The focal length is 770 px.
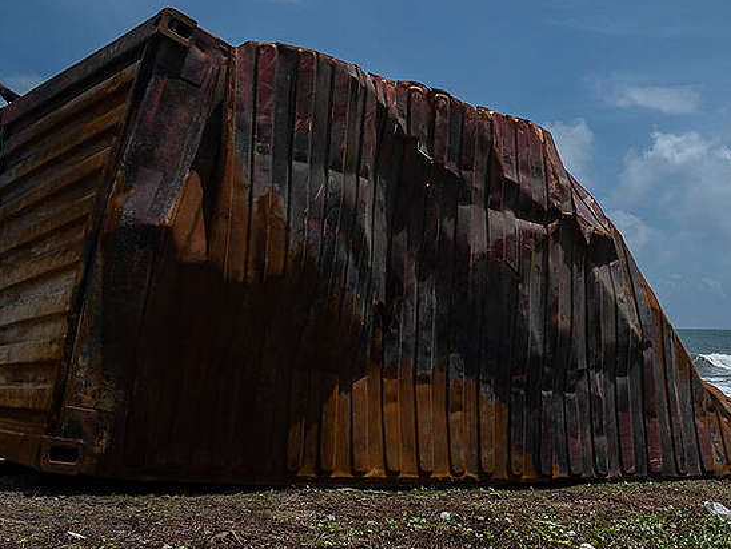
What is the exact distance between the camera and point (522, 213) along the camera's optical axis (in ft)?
25.3

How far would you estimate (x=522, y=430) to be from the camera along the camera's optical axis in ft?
24.3

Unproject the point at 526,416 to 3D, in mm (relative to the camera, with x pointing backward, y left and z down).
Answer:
(-7461, -1596, 1406)

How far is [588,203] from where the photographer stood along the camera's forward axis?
28.1ft

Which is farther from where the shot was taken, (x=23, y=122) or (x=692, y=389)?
(x=692, y=389)

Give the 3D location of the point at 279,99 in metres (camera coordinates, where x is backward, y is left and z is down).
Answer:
(-6.30, 0.65, -1.37)

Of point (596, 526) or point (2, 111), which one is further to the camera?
point (2, 111)

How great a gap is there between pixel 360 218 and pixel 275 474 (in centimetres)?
221

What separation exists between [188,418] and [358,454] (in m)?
1.43

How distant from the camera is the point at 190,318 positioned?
5897 millimetres

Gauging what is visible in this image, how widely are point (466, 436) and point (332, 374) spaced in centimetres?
149

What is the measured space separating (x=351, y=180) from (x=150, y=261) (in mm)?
1779

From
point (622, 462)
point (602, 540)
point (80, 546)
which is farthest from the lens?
point (622, 462)

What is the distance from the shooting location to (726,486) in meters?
7.68

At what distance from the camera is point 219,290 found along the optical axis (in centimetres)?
591

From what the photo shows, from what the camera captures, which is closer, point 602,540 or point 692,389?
point 602,540

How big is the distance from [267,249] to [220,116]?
1.05 m

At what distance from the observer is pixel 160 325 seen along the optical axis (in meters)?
5.81

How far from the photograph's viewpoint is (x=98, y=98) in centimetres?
620

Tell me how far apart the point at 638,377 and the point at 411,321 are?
9.49 feet

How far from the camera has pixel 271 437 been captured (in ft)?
20.7

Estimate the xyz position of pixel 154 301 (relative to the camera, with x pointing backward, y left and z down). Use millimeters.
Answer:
(-5738, 1461, 194)

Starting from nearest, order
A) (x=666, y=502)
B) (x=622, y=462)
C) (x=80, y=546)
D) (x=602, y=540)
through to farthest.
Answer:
1. (x=80, y=546)
2. (x=602, y=540)
3. (x=666, y=502)
4. (x=622, y=462)
